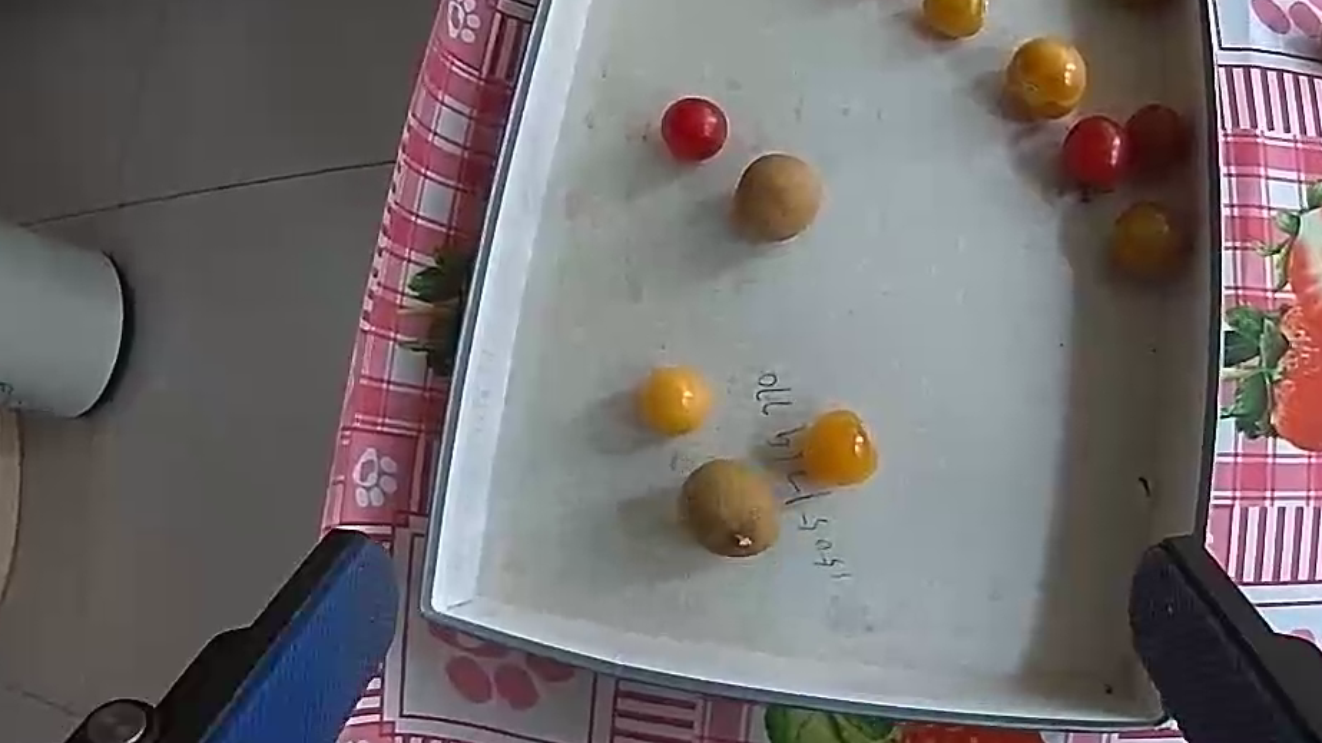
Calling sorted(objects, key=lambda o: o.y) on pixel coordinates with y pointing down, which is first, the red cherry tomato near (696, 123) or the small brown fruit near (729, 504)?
the red cherry tomato

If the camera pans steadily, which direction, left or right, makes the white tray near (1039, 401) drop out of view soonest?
left

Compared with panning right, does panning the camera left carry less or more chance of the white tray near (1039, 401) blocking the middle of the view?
less

